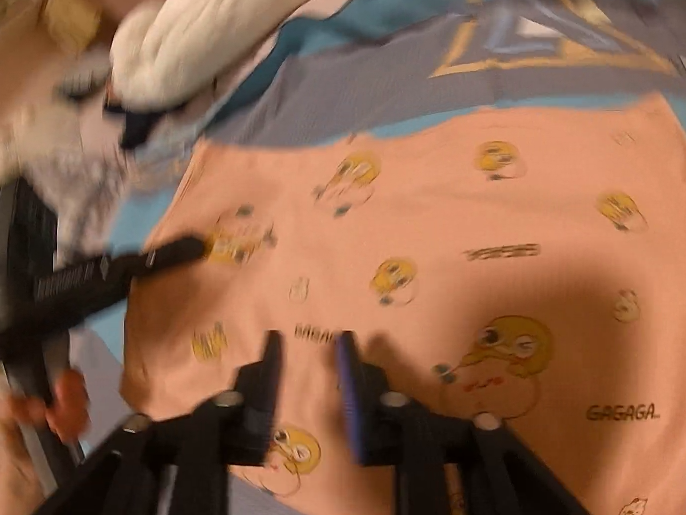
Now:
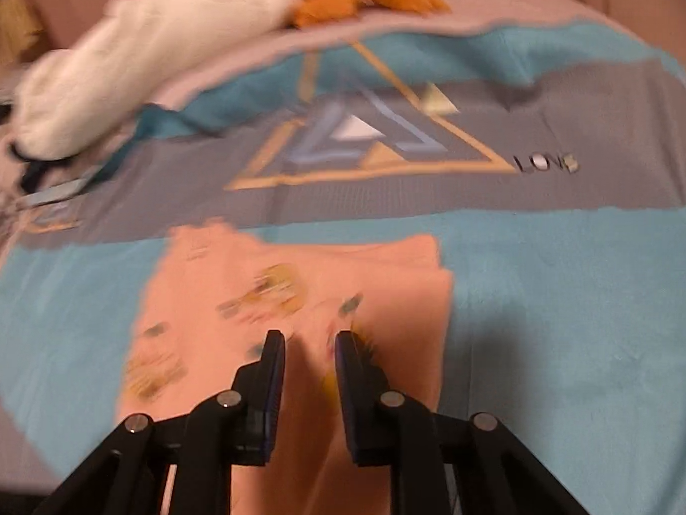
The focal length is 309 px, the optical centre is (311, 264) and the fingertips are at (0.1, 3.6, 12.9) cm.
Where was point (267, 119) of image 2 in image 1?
[435, 23]
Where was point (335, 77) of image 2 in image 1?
out of view
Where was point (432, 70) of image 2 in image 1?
out of view
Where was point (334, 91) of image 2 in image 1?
out of view
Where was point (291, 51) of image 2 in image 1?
out of view
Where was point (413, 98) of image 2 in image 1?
[570, 5]
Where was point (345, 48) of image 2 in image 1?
out of view
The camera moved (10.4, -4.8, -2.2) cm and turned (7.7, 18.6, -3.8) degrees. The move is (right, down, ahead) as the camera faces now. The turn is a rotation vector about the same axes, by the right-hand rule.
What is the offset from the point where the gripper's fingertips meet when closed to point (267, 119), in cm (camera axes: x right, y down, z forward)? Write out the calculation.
Same point in image 1: (435, 23)
Lens distortion: too large to triangulate
Estimated depth ≈ 29.9 cm
Right of the camera ≈ -4.7 cm
Down from the camera ≈ -15.3 cm
From the fingertips = (right, down, depth) - fingertips = (-4.7, -15.3, 29.9) - (0.1, 3.6, 12.9) = (-4.8, -18.9, 17.0) cm
Between the fingers? no
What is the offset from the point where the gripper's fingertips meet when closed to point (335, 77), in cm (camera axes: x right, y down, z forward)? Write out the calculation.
Same point in image 1: out of view, so can't triangulate
Estimated depth ≈ 24.9 cm
Right of the camera ≈ 2.2 cm
Down from the camera ≈ -17.5 cm
From the fingertips = (right, down, depth) - fingertips = (2.2, -17.5, 24.9) - (0.1, 3.6, 12.9) = (2.1, -21.1, 12.0) cm
Between the fingers? no
